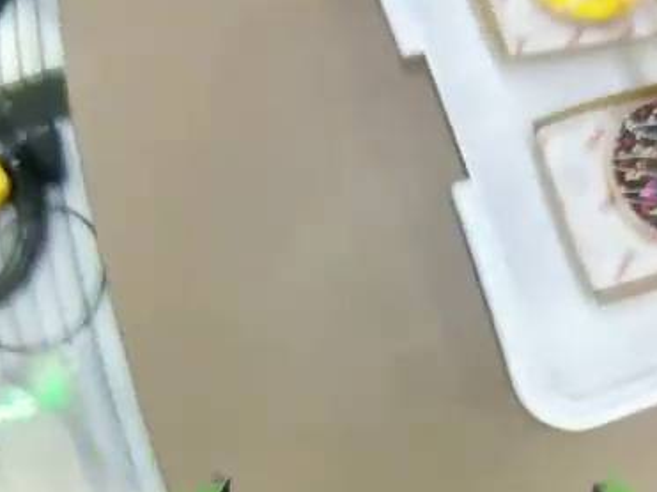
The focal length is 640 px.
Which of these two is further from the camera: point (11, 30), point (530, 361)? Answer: point (11, 30)
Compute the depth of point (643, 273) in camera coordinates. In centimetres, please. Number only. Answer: 40.6
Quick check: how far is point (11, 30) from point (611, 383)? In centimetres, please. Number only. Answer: 73.8
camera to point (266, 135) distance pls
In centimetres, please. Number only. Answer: 46.3
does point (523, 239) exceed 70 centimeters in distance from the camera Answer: nope
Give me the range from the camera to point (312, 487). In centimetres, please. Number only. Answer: 42.6
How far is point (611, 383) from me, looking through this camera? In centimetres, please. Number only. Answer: 39.6
